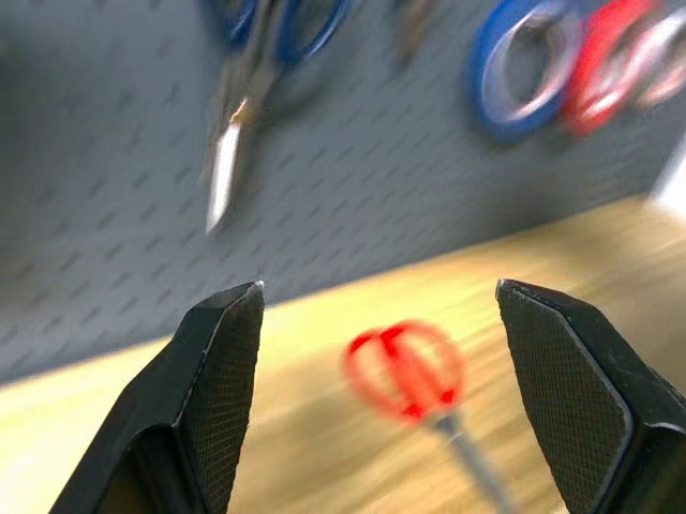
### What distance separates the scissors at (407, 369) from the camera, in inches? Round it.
13 inches

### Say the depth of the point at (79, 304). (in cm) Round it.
29 centimeters

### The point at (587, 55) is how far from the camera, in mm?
347 millimeters

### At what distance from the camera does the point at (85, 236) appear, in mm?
266 millimeters

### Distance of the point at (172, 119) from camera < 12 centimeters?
No

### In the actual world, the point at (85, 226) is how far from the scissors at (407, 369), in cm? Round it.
24 centimeters

